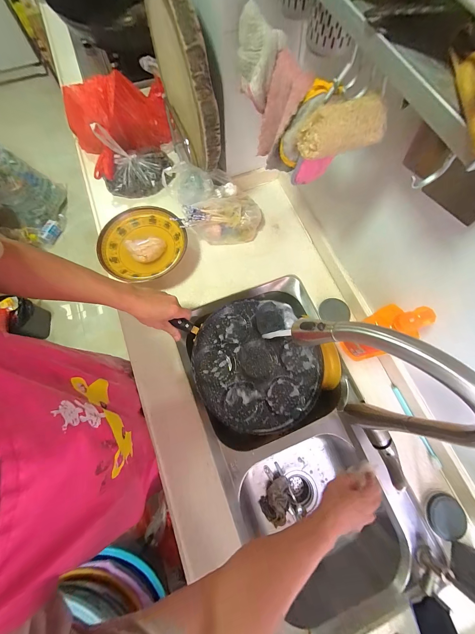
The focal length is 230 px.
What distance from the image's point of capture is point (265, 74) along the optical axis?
1.226 ft

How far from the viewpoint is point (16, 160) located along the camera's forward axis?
149.3 centimetres

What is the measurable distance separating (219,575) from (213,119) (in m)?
0.789

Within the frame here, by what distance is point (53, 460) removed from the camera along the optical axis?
207 millimetres

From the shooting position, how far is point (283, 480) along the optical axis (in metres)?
0.687

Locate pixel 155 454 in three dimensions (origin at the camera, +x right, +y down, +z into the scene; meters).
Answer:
(-0.190, 0.316, 0.537)

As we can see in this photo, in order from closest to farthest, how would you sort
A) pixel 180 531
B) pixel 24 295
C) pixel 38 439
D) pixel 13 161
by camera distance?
pixel 38 439 → pixel 24 295 → pixel 180 531 → pixel 13 161

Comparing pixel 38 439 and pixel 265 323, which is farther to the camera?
pixel 265 323

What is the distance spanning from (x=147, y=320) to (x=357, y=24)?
48.8 centimetres

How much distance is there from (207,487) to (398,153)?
75.7 cm

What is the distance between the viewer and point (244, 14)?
38.6cm

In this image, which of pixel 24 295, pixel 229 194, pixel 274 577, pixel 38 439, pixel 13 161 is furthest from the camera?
pixel 13 161

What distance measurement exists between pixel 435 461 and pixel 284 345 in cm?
42.5

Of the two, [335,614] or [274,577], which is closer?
[274,577]

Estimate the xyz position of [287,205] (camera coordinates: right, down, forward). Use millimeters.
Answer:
(164, -365, 761)

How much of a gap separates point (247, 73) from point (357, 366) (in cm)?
69.3

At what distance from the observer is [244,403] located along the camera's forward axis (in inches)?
20.76

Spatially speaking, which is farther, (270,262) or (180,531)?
(270,262)

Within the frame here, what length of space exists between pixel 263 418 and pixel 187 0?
80.2 centimetres

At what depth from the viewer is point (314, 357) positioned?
577 millimetres

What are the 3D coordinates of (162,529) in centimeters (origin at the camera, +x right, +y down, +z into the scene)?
(-25.2, 71.4, 78.7)

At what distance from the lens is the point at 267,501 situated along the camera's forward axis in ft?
2.241

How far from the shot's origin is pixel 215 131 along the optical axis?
1.711ft
